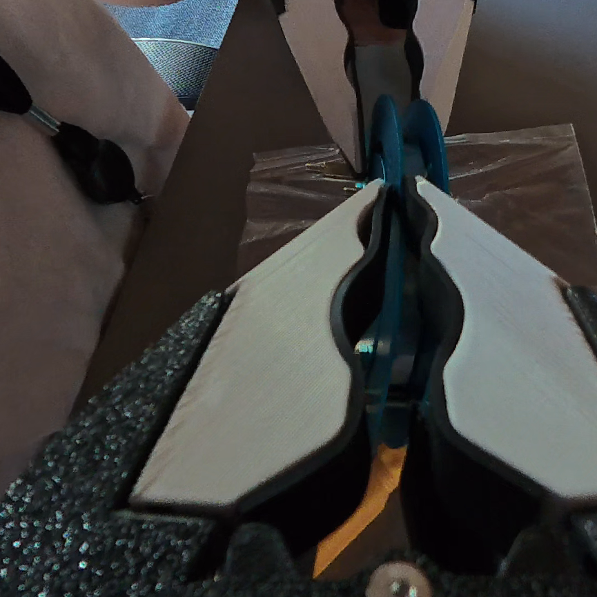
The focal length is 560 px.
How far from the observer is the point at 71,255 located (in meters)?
0.280

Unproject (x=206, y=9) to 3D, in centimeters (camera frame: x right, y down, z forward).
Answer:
(-25.4, -85.9, 163.0)

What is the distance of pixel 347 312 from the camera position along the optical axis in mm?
97

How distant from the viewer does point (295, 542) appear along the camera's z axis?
7.7 centimetres

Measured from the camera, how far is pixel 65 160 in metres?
0.278

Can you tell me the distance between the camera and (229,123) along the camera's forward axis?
33.3 centimetres

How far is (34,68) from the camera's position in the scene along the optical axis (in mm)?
265

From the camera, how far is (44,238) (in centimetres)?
26.8

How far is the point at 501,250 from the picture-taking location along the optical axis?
99 millimetres

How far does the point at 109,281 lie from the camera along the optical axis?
0.297 m

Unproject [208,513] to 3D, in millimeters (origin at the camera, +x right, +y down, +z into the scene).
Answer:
(-9, 23, 69)

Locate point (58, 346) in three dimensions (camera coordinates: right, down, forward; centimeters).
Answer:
(-10.0, 1.8, 27.4)
